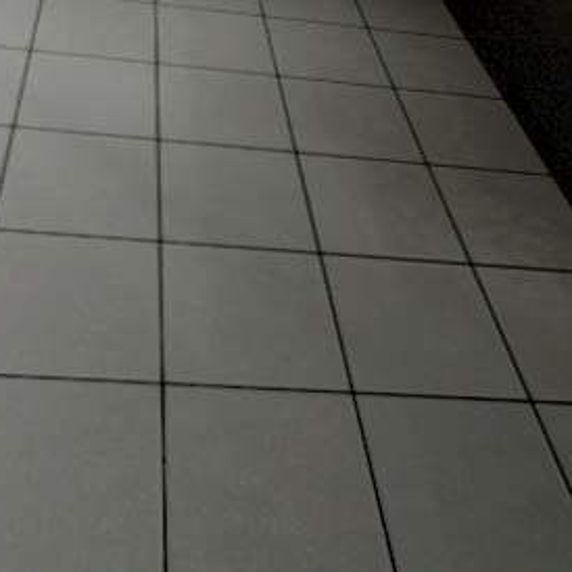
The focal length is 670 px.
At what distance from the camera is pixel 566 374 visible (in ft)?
6.75

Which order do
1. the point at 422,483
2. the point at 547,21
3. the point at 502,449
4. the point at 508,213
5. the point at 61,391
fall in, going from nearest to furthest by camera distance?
1. the point at 61,391
2. the point at 422,483
3. the point at 502,449
4. the point at 508,213
5. the point at 547,21

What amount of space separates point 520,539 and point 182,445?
31.7 inches

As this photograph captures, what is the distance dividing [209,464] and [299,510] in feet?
0.74

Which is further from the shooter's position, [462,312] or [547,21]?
[547,21]

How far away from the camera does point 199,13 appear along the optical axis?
2963 mm

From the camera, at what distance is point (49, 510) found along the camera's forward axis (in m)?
1.39

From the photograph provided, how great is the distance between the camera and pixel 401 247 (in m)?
2.24

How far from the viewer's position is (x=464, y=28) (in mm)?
3444

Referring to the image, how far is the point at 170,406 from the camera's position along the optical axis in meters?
1.63

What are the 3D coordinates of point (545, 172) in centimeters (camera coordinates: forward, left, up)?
(274, -96, 44)

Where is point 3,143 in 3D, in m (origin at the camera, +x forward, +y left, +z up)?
(2.09, 0.95, 0.48)

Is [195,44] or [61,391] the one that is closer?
[61,391]

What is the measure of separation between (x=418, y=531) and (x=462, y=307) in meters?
0.75

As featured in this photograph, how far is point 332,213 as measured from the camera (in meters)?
2.27

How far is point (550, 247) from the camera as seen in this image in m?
2.43

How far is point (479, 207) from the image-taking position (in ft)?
8.15

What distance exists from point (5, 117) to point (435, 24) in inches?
86.5

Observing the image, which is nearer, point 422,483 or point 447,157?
point 422,483

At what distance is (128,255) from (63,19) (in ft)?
4.50

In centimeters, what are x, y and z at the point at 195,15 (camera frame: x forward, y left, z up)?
(294, 42, 122)

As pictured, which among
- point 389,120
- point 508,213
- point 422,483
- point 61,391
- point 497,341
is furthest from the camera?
point 389,120

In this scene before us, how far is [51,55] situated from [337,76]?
1.19 metres
